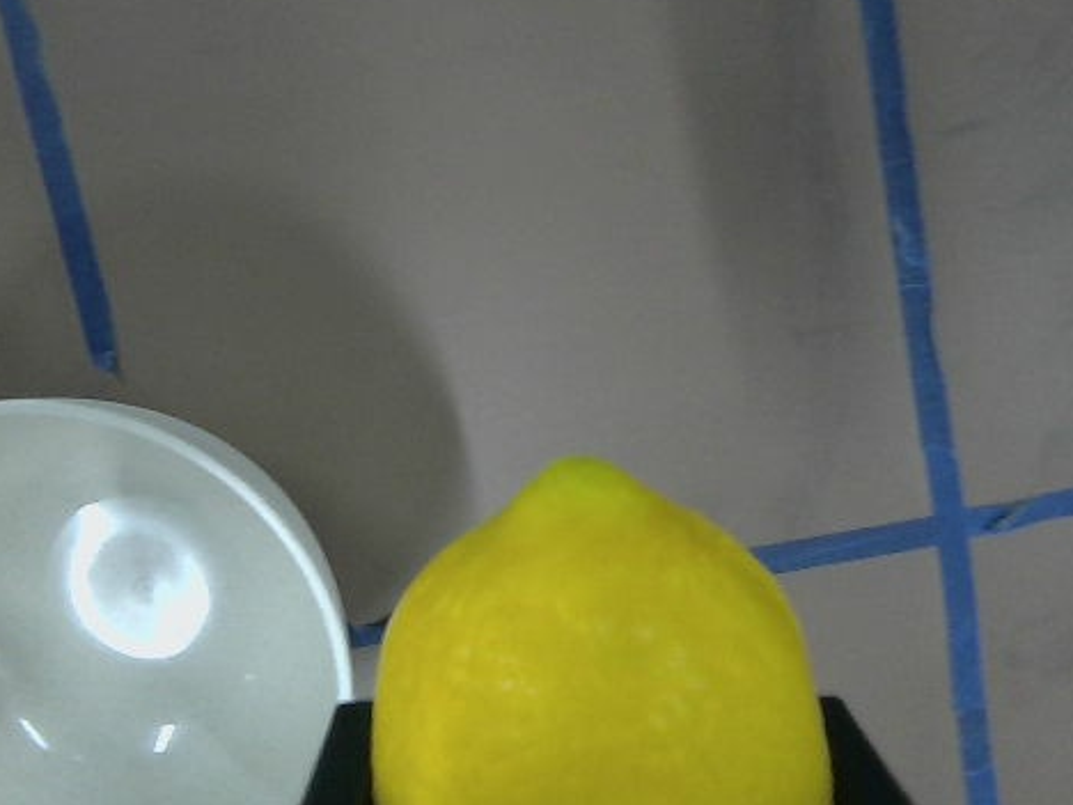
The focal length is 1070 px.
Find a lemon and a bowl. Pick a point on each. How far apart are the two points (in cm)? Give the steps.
Lemon: at (601, 748), depth: about 12.3 cm
Bowl: at (60, 645), depth: about 33.8 cm
Offset across the image: about 15.9 cm
Depth offset = 33.8 - 12.3 = 21.5 cm
Total distance = sqrt(offset across the image^2 + depth offset^2) = sqrt(15.9^2 + 21.5^2) = 26.7 cm
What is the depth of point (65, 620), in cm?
33.8
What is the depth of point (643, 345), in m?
0.320
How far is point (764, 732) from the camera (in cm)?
12.9
